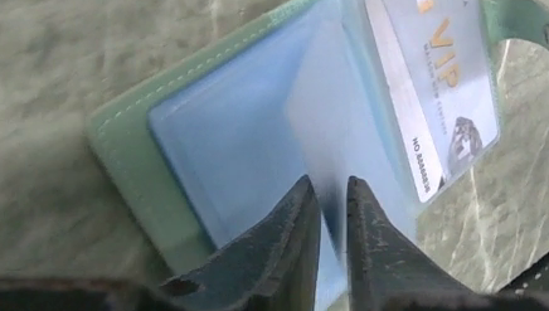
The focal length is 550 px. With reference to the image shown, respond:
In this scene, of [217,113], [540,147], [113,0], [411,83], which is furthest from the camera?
[540,147]

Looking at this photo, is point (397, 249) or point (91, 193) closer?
point (397, 249)

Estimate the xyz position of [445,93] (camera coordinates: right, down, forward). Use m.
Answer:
(0.065, -0.023, 0.200)

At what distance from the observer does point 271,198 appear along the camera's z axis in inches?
6.68

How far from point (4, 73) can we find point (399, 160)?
0.127m

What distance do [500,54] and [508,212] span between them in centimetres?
8.5

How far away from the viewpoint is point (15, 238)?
0.445 feet

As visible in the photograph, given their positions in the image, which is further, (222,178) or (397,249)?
(222,178)

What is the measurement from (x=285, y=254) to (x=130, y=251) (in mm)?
73

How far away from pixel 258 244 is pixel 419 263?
0.092 feet

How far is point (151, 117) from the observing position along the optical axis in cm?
14.7

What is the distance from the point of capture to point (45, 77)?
131 millimetres

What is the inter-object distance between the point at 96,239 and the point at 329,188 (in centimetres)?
7.2

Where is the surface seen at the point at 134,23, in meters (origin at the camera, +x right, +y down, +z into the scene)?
(-0.034, -0.033, 0.139)

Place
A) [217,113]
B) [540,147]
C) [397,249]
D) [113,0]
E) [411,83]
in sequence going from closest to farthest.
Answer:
1. [397,249]
2. [113,0]
3. [217,113]
4. [411,83]
5. [540,147]

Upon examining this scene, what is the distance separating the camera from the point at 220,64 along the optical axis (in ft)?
0.510

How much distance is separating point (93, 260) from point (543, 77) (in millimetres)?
233

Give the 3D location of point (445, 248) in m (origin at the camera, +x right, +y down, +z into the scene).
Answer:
(0.078, 0.043, 0.244)

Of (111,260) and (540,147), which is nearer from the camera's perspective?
(111,260)

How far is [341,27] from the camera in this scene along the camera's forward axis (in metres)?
0.173

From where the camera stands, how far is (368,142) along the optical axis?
18.8 centimetres

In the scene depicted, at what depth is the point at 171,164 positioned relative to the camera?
0.151 metres

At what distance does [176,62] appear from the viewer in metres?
0.148
